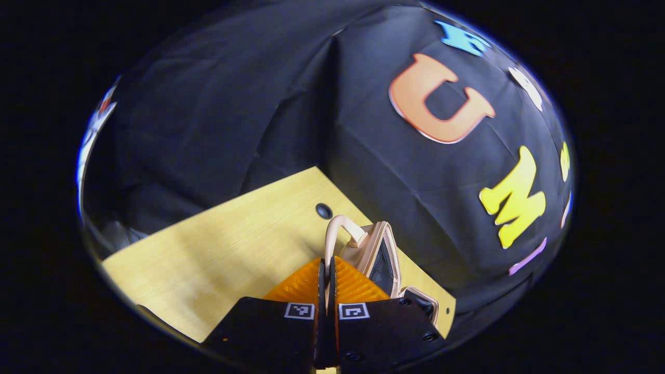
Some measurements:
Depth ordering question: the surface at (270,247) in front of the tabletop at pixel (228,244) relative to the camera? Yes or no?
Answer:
no
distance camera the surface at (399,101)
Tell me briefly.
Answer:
38.6 centimeters from the camera.
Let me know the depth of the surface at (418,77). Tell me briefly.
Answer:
Approximately 33.3 centimeters.
